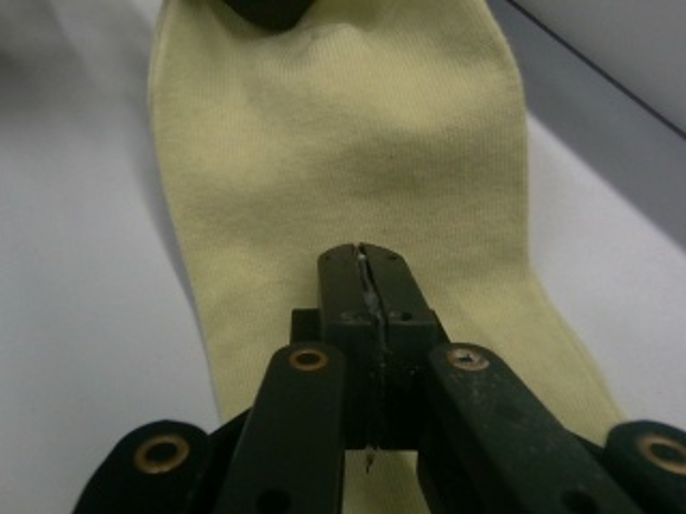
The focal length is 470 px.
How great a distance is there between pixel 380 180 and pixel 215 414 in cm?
6.5

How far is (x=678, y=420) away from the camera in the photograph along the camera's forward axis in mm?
106

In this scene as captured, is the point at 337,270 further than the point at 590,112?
No

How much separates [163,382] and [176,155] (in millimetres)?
57

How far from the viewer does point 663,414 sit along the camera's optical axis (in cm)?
10.7

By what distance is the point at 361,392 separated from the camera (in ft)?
0.24

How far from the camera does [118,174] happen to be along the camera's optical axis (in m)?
0.13

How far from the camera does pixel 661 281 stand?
121 mm

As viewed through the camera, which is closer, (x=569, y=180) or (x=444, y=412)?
(x=444, y=412)

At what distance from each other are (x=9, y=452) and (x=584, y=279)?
14.4cm

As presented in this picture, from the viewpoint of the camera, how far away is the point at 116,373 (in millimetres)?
109

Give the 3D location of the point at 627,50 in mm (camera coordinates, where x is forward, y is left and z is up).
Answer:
(138, -81, 59)

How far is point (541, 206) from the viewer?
128 mm

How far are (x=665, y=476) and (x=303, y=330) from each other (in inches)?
2.13

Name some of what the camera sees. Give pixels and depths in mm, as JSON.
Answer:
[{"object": "sock", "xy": [335, 138], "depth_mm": 114}]

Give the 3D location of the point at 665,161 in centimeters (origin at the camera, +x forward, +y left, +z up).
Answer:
(13.7, -9.2, 2.7)

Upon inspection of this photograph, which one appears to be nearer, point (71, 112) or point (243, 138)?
point (243, 138)

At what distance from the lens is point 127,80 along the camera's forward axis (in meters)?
0.15
